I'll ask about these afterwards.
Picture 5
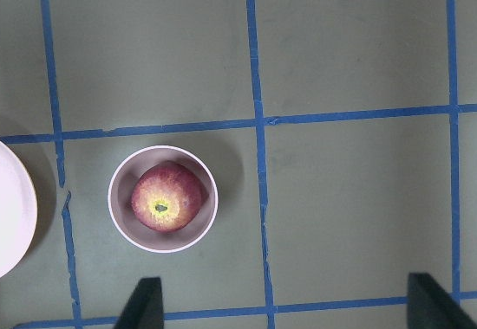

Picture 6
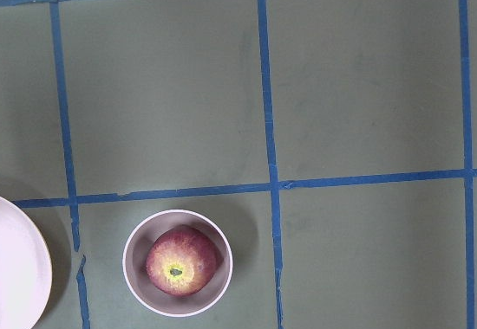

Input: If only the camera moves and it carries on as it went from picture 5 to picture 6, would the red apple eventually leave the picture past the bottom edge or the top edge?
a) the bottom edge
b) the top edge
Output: a
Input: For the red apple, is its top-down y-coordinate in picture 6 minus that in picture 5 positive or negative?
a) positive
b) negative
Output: a
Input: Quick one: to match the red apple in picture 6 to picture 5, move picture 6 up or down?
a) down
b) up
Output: b
